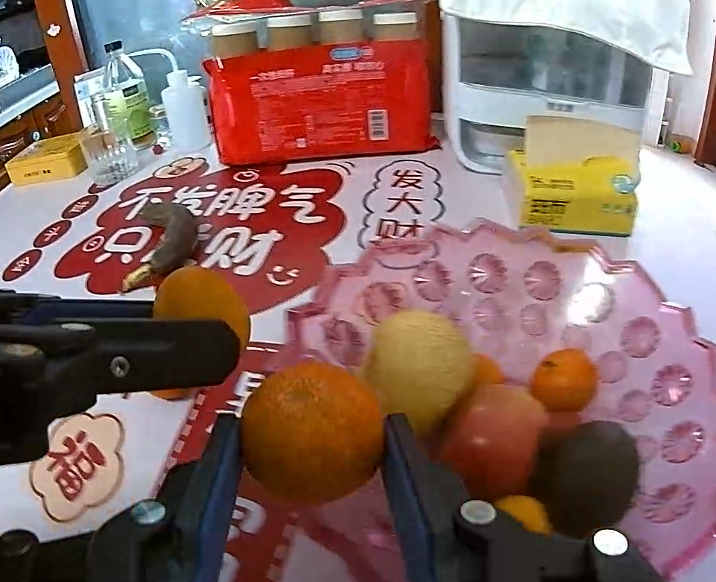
- I'd like the distance from the camera to the surface at (x=484, y=542). Reply in plain English.
- 7.0 cm, roughly.
- How much greater is the camera distance to the surface at (x=152, y=185) than to the surface at (x=489, y=280)? Reply in plain English.
- By about 25.0 cm.
- Range to the surface at (x=391, y=124)? Reply in plain English.
- Estimated at 55.8 cm.
- camera to the surface at (x=428, y=576) distance pls
Reply in plain English.
- 6.7 cm.
